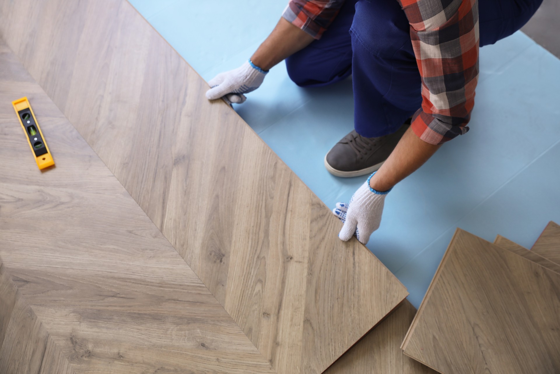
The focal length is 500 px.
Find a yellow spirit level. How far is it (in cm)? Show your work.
Position in the image: (33, 133)
Edges: (18, 98), (47, 167)
Span in the image = sqrt((47 - 18)^2 + (167 - 98)^2) = 75 px
Actual span ≈ 19.4 cm
Distance = focal length * actual span / span in the image = 500 * 19.4 / 75 = 129.3 cm
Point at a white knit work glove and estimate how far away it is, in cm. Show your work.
Position in the image: (361, 213)
Edges: (345, 240), (374, 173)
Span in the image = sqrt((374 - 345)^2 + (240 - 173)^2) = 73 px
Actual span ≈ 18.0 cm
Distance = focal length * actual span / span in the image = 500 * 18.0 / 73 = 123.3 cm
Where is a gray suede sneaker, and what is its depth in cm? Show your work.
Position in the image: (362, 153)
Edges: (325, 166), (409, 126)
Span in the image = sqrt((409 - 325)^2 + (166 - 126)^2) = 93 px
Actual span ≈ 27.2 cm
Distance = focal length * actual span / span in the image = 500 * 27.2 / 93 = 146.2 cm
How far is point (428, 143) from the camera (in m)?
1.064
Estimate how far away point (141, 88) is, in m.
1.387
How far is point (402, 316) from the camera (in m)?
1.187
